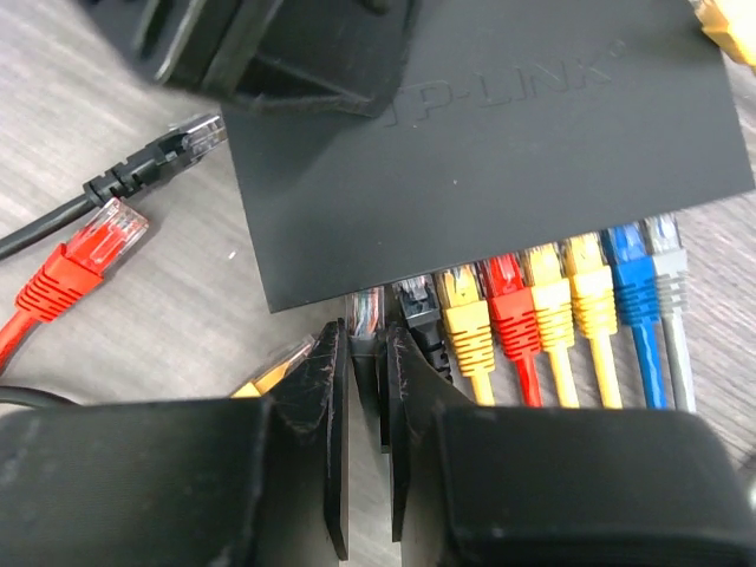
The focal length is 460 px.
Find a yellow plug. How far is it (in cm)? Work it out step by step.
Location: (466, 307)
Endpoints: (451, 341), (490, 332)
Apparent size = √((490 − 451)² + (341 − 332)²) = 40 px
Actual size ≈ 1.2 cm
Distance from the camera = focal length × actual size / apparent size = 460 × 1.2 / 40 = 13.8 cm
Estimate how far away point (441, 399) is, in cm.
8.7
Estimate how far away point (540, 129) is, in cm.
13.8
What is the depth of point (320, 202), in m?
0.13
